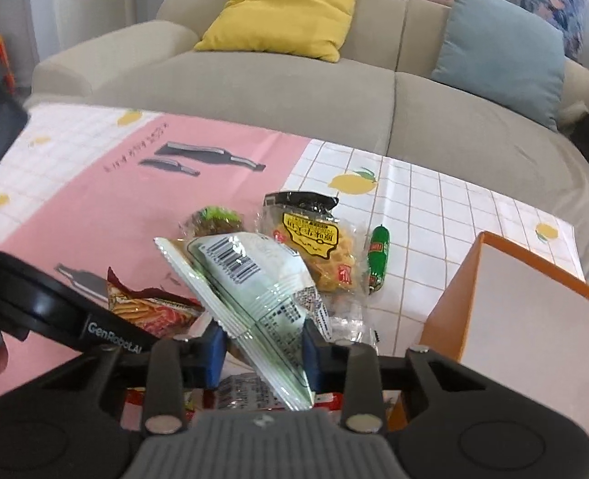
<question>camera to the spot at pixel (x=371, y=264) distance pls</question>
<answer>The spot at pixel (x=371, y=264) sits about 33.3 centimeters away.</answer>
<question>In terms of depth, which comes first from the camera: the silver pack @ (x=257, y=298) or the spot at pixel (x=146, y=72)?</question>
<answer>That would be the silver pack @ (x=257, y=298).</answer>
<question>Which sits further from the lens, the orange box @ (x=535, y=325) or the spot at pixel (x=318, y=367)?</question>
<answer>the orange box @ (x=535, y=325)</answer>
